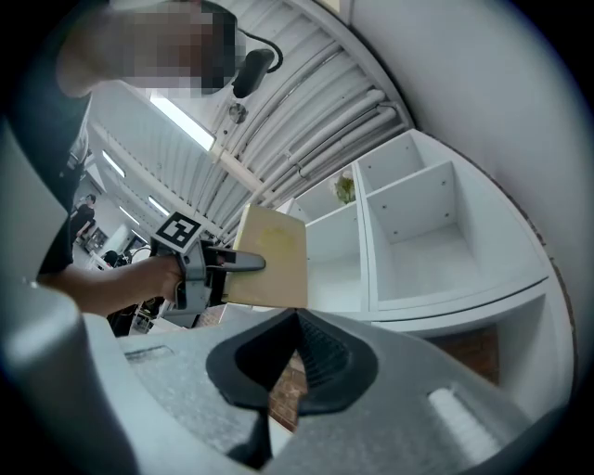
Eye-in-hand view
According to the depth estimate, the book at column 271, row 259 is 0.276 meters from the camera.
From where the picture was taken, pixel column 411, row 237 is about 0.432 meters away.
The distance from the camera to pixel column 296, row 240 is 0.326 meters.
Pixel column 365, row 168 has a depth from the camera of 0.577 meters.
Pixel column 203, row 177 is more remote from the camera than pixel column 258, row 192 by 0.675 meters.
